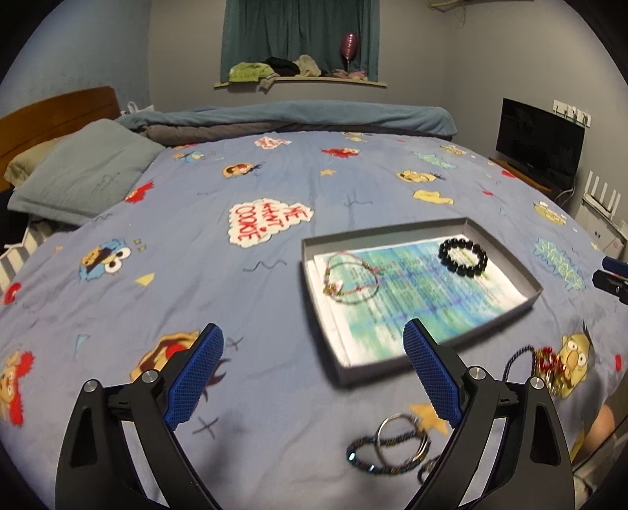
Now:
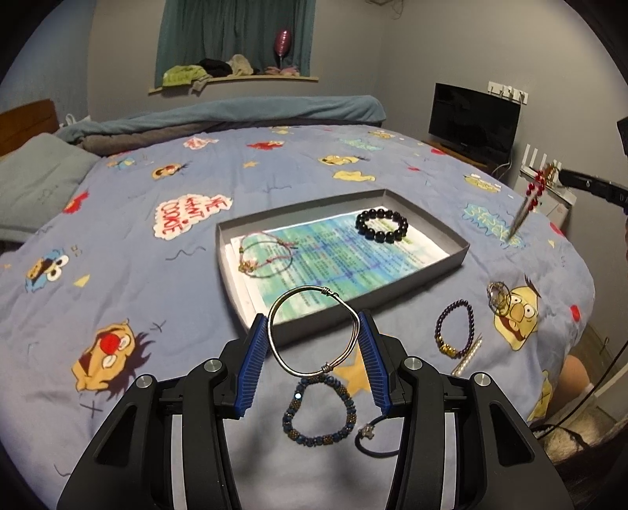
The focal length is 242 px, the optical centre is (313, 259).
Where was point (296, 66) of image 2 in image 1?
[364, 70]
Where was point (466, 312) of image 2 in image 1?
[531, 358]
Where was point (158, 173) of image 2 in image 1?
[229, 171]
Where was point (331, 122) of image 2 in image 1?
[403, 132]
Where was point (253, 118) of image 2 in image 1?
[325, 122]
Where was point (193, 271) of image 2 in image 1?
[274, 287]
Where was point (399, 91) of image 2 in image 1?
[466, 104]
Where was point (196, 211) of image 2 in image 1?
[274, 219]
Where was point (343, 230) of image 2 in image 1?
[427, 258]
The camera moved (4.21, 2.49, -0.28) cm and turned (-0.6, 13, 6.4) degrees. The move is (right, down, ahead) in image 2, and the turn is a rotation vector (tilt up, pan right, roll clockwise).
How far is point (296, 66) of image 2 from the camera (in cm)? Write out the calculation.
Match in image 1: (364, 70)
Lens distortion: too large to triangulate
Depth ≈ 188.4 cm
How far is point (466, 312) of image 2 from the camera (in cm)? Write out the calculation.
Match in image 1: (531, 358)
Lens distortion: too large to triangulate
Depth ≈ 23.3 cm
